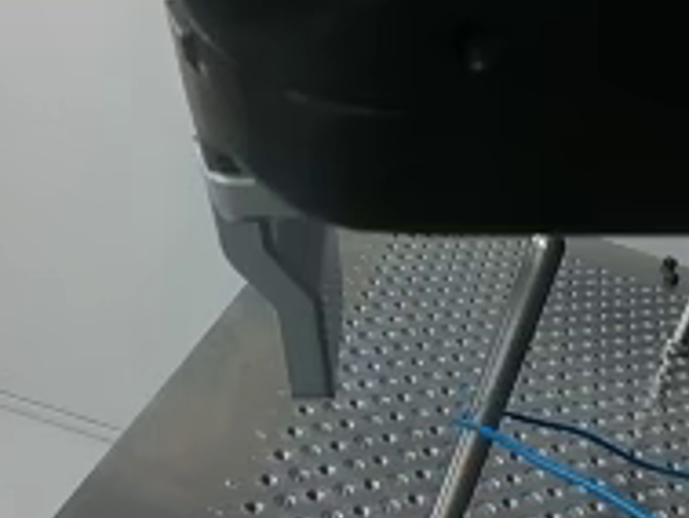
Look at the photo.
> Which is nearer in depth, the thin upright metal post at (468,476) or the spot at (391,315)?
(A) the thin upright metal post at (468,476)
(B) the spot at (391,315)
(A)
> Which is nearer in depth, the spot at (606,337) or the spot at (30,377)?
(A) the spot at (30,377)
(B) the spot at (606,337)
(B)
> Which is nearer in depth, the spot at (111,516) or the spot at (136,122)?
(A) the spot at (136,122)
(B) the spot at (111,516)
(B)
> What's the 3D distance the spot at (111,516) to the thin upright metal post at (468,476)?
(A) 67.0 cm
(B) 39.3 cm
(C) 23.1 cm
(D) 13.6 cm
(D)
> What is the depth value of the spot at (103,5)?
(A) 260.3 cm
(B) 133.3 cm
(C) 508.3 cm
(B)
